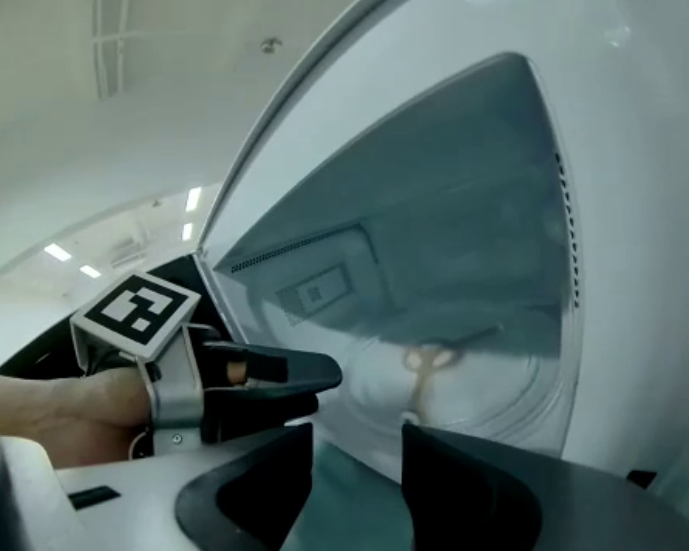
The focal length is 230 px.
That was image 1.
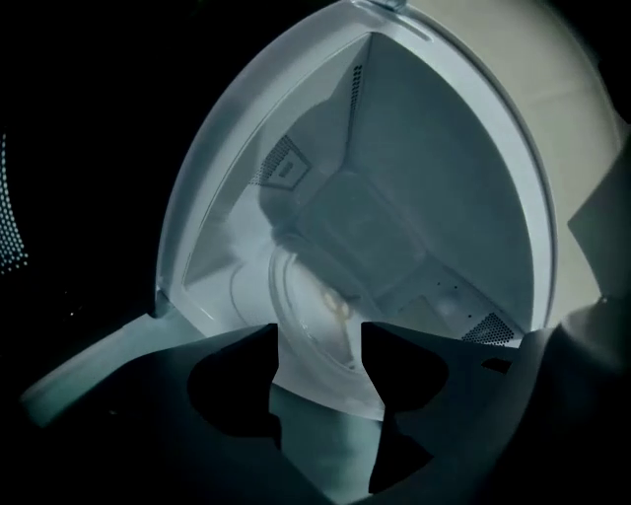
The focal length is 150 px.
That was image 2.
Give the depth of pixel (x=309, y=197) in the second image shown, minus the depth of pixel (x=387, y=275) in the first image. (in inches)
-5.2 inches
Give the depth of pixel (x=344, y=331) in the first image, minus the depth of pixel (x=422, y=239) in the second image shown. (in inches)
3.3 inches
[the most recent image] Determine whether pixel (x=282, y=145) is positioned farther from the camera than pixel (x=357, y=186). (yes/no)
no
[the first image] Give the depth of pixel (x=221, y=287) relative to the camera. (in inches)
roughly 9.6 inches
